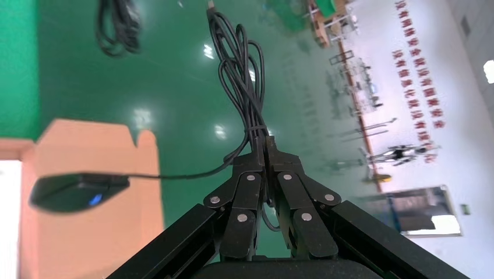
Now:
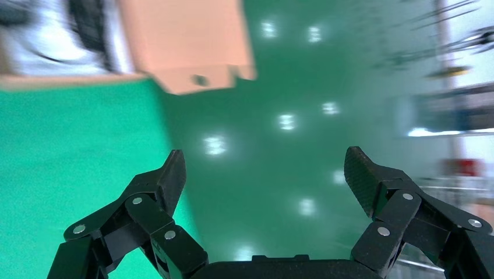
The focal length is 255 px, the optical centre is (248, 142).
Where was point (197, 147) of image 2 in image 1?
out of view
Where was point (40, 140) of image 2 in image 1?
out of view
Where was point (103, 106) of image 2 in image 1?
out of view
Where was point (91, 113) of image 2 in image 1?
out of view
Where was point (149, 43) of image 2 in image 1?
[55, 229]
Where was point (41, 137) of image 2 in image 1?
out of view
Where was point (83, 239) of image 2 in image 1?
on the gripper
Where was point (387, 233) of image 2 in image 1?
on the gripper
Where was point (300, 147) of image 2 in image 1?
out of view
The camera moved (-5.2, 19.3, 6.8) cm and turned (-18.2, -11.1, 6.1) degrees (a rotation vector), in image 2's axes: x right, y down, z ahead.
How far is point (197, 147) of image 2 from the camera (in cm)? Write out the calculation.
In image 1: out of view, so can't triangulate
Depth by eye ≈ 52.6 cm
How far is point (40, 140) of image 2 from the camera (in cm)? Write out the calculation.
In image 1: out of view, so can't triangulate
Depth by eye ≈ 35.0 cm
